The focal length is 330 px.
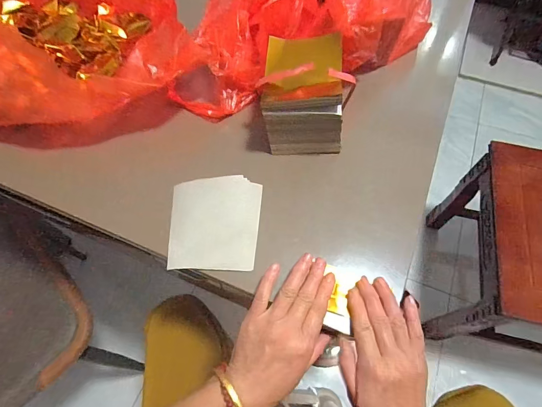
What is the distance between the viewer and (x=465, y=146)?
1.532 meters

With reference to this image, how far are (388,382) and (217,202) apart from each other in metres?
0.257

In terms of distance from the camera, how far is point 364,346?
31.4 centimetres

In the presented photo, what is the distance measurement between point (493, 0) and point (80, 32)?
6.364 ft

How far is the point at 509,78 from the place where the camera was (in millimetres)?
1824

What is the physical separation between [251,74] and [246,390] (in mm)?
389

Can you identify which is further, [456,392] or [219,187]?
[456,392]

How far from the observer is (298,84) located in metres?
0.387

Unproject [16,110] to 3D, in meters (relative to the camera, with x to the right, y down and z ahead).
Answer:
(-0.324, -0.118, 0.427)

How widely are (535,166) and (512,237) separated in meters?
0.227

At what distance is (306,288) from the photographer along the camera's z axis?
1.117 ft

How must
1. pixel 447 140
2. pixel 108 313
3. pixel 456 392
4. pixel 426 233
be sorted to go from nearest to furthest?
1. pixel 456 392
2. pixel 108 313
3. pixel 426 233
4. pixel 447 140

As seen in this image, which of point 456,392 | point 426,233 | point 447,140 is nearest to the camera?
point 456,392

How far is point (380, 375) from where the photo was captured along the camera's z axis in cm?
30.1

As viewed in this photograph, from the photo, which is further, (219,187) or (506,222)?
(506,222)

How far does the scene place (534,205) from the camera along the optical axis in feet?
3.287

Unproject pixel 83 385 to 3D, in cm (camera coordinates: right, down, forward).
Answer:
(-61.2, 59.5, 109.2)

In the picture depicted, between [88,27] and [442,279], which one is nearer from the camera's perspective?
[88,27]

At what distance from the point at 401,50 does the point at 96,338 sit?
3.912 feet

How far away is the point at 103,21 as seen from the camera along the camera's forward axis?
1.765 feet

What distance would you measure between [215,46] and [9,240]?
2.254ft

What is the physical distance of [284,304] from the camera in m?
0.329

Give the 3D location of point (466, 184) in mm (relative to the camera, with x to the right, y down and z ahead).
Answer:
(606, -60, 1040)
